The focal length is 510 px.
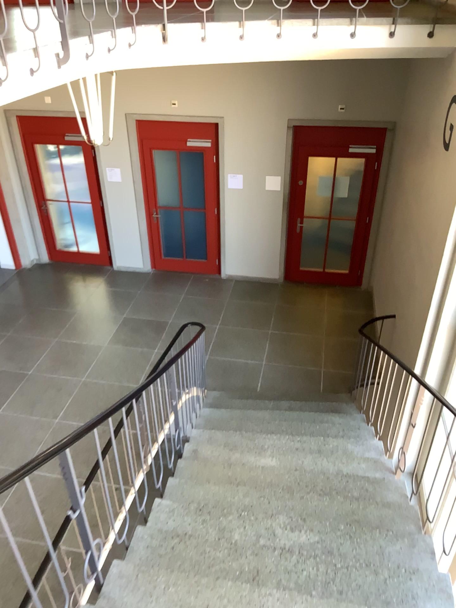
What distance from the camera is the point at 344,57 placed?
13.1 feet

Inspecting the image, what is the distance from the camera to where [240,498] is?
3236 mm

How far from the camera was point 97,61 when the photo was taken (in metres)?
3.23

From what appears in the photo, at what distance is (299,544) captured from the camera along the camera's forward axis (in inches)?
107

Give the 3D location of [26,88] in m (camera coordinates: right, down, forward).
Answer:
(-1.02, -1.07, 2.58)

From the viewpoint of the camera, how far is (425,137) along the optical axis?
15.3ft

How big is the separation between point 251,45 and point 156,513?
338 centimetres

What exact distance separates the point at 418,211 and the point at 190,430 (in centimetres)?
287

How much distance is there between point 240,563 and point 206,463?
1.25 meters

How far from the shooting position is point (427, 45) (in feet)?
12.8

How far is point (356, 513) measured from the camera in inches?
122

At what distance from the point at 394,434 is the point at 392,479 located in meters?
0.50

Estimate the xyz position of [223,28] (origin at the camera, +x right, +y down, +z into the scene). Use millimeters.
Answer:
(-28, -2019, 3803)

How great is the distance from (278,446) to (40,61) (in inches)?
125

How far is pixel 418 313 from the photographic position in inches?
170

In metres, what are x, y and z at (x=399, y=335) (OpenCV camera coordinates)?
(1.65, 0.36, 4.86)

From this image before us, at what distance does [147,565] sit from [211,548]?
1.16ft

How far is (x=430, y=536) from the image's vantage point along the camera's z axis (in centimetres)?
286
